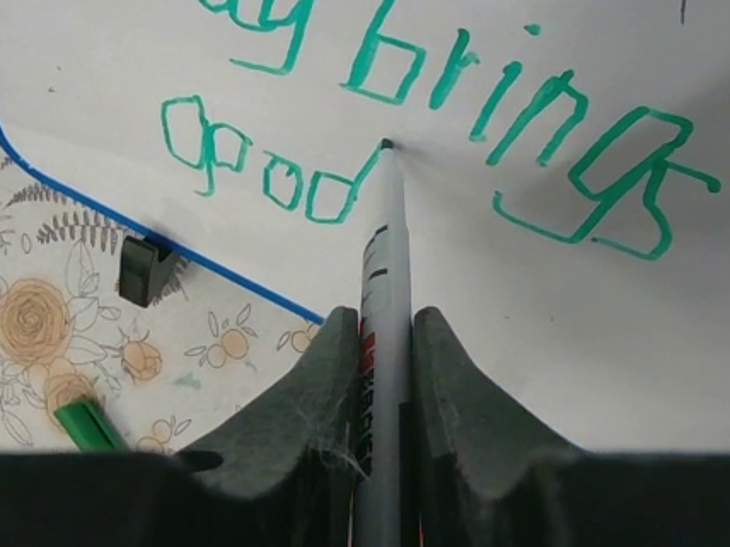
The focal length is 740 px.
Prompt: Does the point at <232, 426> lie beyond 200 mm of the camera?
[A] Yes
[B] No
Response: [B]

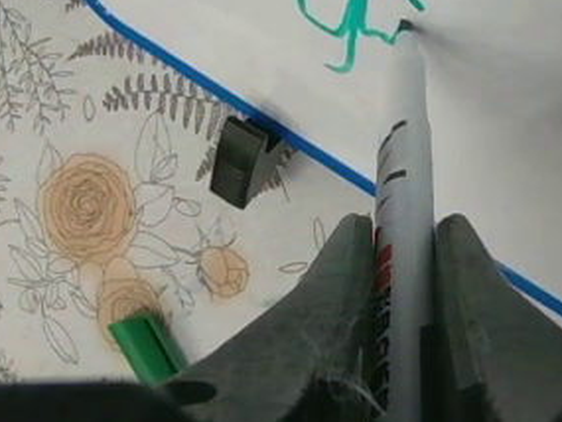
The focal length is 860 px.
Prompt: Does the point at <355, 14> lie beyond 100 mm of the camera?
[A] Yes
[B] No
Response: [A]

